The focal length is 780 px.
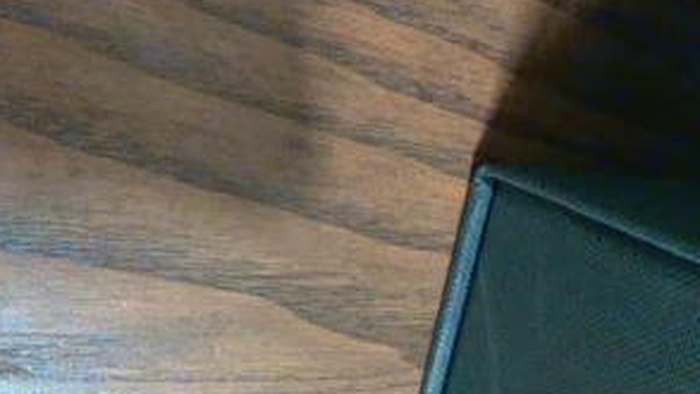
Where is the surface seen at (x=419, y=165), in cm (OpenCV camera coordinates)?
(1.2, -0.5, 13.4)

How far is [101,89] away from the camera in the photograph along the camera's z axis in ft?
0.347

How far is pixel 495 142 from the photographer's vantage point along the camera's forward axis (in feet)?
0.463

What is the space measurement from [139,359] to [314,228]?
3.5 cm

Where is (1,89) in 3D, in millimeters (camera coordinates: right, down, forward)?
(-44, -13, 100)

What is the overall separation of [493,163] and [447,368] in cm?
4.1

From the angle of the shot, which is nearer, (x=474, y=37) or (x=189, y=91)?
(x=189, y=91)

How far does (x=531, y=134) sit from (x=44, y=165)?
84 mm

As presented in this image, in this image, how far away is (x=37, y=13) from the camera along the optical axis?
0.100 meters

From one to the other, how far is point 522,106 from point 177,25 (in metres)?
0.064

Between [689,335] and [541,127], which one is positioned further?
[541,127]

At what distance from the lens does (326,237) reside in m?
0.130

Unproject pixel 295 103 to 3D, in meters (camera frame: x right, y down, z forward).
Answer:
(-0.008, -0.014, 0.120)

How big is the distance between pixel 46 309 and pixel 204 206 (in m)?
0.027

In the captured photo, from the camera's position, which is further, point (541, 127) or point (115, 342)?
point (541, 127)

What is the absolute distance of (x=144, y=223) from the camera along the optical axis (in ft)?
0.375

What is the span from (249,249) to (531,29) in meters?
0.062

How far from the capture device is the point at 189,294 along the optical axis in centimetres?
12.1

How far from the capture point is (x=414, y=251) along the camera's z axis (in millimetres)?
140

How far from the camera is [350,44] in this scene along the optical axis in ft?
0.398

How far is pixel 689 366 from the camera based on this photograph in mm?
105
